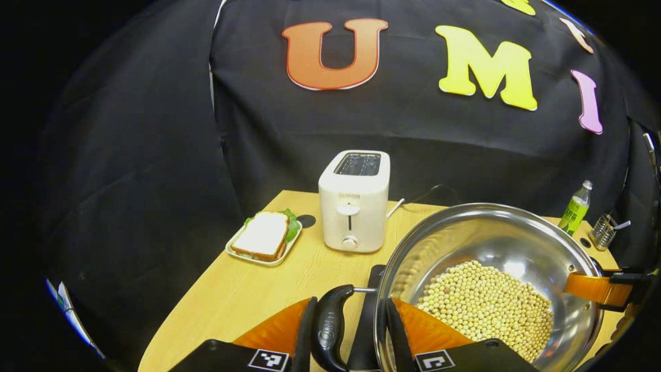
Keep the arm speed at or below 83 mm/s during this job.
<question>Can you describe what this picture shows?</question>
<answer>A robot gripper is at a wooden table with a metal pan of small pale beans, a white toaster and a sandwich on a plate, in front of a black curtain with colourful letters.</answer>
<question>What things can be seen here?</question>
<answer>A white toaster, a sandwich on a plate, a metal pan of pale beans, a green bottle, a wire mesh item and colourful letters on a black curtain.</answer>
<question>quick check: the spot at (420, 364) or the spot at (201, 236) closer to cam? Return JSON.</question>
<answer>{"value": "spot at (420, 364)"}</answer>
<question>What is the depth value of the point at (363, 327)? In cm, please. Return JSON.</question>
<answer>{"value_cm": 20.8}</answer>
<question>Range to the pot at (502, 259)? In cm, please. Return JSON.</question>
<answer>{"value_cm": 17.4}</answer>
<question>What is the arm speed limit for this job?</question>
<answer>83 mm/s</answer>
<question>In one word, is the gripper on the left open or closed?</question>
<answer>Closed</answer>
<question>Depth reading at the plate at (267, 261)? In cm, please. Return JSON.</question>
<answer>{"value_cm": 37.0}</answer>
